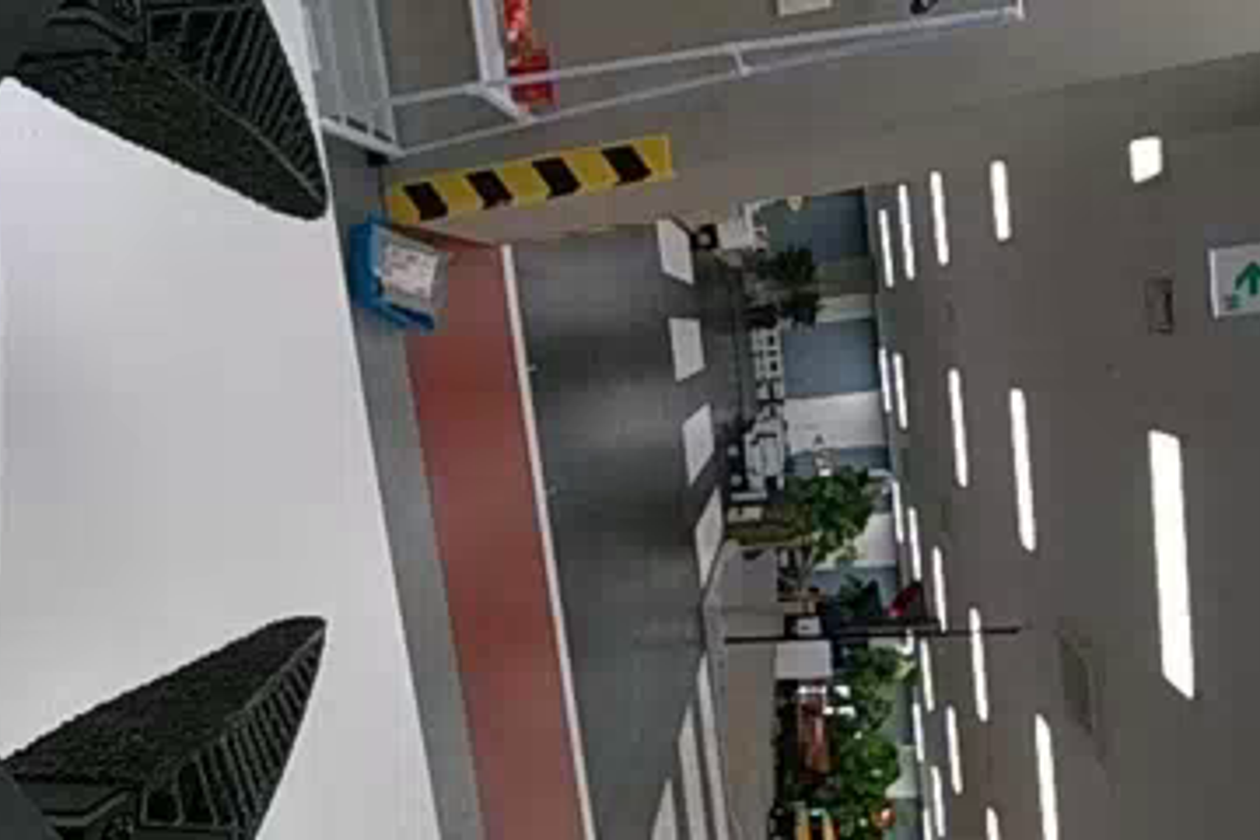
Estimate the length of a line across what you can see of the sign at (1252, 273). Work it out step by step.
Actual size ~ 22.8 cm
Edge pixels: (1250, 241), (1255, 311)
Size in pixels = sqrt((1255 - 1250)**2 + (311 - 241)**2) = 70 px
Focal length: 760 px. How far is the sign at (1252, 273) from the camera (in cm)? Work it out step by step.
Distance = focal length * actual size / size in pixels = 760 * 22.8 / 70 = 247.5 cm
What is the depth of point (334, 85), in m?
1.77
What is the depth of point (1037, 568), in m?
5.90
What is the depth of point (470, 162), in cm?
200.8
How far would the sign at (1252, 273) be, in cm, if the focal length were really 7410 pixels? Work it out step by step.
Distance = focal length * actual size / size in pixels = 7410 * 22.8 / 70 = 2413.5 cm
